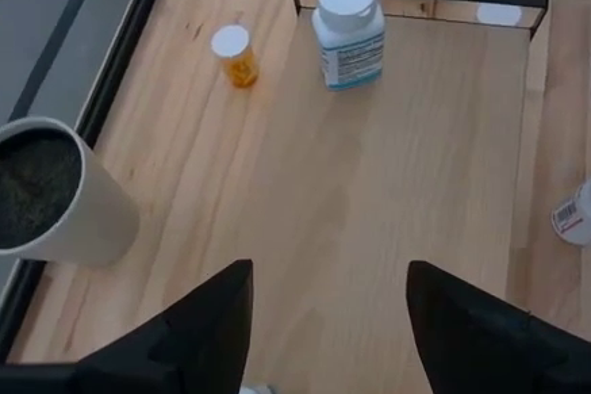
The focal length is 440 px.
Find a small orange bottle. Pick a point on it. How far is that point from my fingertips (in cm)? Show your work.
Where the fingertips would meet: at (338, 285), depth ≈ 11.0 cm
Small orange bottle: at (230, 42), depth ≈ 50.2 cm
Ahead = object depth − fingertip depth = 50.2 − 11.0 = 39.2 cm
Right of the fingertips ≈ -8.7 cm
Down from the fingertips ≈ -20.9 cm
Straight-line distance = √(ahead² + right² + down²) = √(39.2² + (-8.7)² + (-20.9)²) = 45.3 cm
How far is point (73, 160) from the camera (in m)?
0.41
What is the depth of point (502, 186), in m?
0.32
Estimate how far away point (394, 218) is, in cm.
32.0
